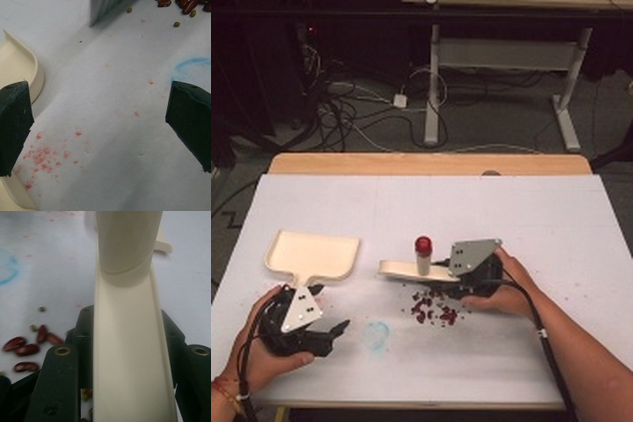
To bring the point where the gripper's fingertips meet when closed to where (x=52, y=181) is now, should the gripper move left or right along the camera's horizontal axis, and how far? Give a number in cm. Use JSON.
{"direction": "left", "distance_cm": 3.3}

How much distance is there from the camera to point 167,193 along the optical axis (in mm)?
115

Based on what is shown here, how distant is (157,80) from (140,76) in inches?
0.56

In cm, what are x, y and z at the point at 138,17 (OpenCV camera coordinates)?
(3.2, -8.7, 19.1)

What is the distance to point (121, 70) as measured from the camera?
0.164 meters

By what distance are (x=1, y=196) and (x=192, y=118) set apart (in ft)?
0.434

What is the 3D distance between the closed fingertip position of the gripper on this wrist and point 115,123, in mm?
40

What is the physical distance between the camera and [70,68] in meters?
0.175

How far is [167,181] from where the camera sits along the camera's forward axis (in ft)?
0.389

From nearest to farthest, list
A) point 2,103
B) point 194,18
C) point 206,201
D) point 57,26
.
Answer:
point 2,103 < point 206,201 < point 194,18 < point 57,26

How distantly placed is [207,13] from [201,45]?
3.7 cm

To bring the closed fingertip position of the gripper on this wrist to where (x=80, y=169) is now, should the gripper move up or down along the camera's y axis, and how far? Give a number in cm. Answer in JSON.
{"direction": "down", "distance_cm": 4.8}

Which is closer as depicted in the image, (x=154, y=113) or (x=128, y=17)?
(x=154, y=113)

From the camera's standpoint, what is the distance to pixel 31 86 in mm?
151

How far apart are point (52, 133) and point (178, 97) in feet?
0.314

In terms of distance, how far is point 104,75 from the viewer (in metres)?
0.165

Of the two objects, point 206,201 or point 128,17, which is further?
point 128,17

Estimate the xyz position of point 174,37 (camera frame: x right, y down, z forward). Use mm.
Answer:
(59, -59, 170)

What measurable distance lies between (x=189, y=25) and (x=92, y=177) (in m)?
0.151

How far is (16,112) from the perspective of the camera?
83 millimetres

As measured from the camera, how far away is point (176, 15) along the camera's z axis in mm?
182

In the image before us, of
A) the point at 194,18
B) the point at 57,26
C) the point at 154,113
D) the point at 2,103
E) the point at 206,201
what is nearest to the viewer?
the point at 2,103

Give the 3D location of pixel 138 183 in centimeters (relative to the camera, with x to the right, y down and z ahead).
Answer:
(2.0, 4.8, 12.1)

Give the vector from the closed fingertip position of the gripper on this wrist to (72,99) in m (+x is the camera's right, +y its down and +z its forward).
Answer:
(-0.023, 0.000, 0.050)

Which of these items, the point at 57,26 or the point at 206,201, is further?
the point at 57,26

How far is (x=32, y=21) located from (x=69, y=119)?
5.76 inches

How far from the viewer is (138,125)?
0.454ft
